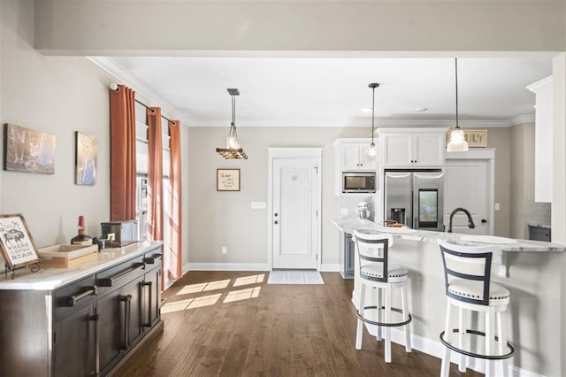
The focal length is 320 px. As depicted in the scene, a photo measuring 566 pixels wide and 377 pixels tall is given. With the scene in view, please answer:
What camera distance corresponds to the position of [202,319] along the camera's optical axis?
3688 mm

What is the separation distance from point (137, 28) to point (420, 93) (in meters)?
3.49

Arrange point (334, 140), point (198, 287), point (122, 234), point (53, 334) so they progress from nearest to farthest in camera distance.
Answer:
point (53, 334)
point (122, 234)
point (198, 287)
point (334, 140)

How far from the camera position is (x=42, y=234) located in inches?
94.0

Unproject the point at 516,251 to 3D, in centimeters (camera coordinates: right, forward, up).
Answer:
(177, 240, -48)

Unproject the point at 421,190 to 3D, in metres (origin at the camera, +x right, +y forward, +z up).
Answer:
(2.23, 5.12, -0.04)

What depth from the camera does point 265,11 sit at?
2.34 metres

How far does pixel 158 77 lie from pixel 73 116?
50.5 inches

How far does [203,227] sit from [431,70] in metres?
4.44

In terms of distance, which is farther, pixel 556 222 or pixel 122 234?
pixel 122 234

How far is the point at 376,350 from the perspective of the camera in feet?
9.85

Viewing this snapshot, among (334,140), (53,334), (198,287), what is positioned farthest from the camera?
(334,140)

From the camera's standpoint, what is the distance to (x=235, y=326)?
3.53m

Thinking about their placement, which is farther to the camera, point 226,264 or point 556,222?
point 226,264

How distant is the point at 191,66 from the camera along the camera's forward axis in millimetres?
3432

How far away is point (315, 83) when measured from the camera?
156 inches

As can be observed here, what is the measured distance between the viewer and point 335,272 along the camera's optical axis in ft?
19.1

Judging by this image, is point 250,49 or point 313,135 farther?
point 313,135

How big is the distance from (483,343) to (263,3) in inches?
125

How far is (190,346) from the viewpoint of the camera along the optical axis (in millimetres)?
3072

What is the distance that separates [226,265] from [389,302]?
3.68 meters

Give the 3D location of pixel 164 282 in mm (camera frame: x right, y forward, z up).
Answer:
(-1733, 4668, -1382)

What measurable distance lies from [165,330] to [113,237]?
1.24 m
